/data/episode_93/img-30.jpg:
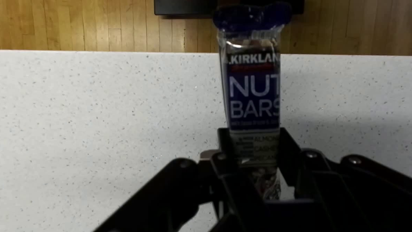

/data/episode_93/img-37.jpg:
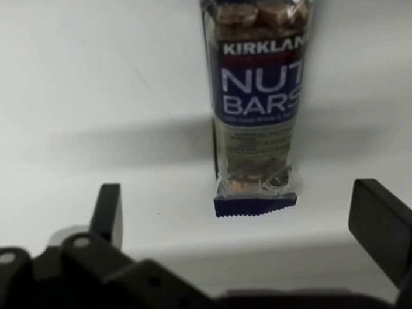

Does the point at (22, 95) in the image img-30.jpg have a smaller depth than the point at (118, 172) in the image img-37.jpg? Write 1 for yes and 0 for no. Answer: 0
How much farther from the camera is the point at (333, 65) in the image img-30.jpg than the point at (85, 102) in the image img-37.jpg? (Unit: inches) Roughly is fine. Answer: 5 inches
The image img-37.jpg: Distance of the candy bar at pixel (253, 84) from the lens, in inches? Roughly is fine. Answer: 6 inches
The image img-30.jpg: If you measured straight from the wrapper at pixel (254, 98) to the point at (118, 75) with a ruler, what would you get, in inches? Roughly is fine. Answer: 9 inches
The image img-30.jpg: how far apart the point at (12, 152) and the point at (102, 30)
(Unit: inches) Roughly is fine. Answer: 37 inches
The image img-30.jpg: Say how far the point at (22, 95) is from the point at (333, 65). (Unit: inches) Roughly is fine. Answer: 15 inches
